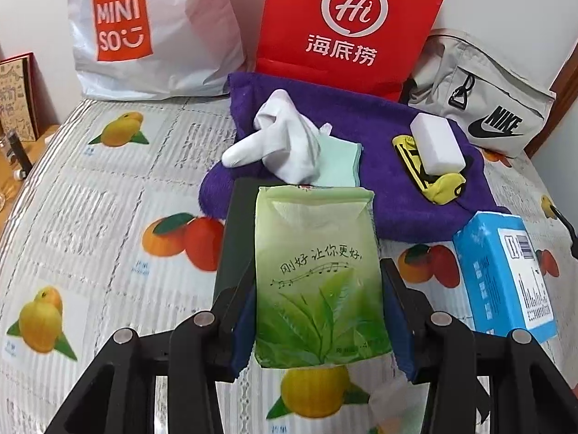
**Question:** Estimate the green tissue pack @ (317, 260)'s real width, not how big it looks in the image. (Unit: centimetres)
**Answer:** 4.7

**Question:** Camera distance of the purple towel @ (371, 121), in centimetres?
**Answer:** 40.5

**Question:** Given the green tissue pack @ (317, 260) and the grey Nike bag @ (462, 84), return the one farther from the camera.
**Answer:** grey Nike bag

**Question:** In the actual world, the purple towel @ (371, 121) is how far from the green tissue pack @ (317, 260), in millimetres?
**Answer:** 337

